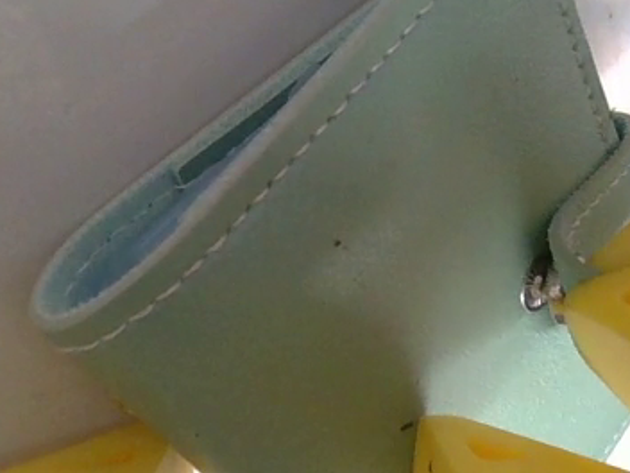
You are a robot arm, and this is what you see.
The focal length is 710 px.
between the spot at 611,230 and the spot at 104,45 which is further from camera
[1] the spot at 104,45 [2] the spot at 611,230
[2]
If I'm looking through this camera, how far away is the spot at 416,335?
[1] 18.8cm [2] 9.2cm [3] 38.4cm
[2]
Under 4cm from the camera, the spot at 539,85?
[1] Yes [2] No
[2]
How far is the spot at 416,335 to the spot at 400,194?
2.0cm
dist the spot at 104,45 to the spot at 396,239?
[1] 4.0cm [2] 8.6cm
[1]
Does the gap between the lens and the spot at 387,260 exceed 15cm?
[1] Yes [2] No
[2]
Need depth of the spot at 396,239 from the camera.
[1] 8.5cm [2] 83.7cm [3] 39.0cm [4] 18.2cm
[1]
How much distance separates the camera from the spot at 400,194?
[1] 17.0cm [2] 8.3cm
[2]
